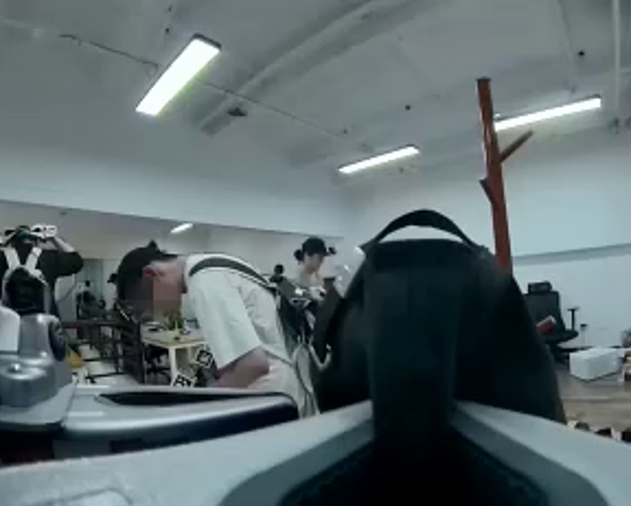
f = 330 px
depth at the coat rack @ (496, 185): 56 centimetres
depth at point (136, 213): 390 centimetres
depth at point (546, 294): 351 centimetres
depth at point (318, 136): 463 centimetres
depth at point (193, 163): 428 centimetres
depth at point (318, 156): 497 centimetres
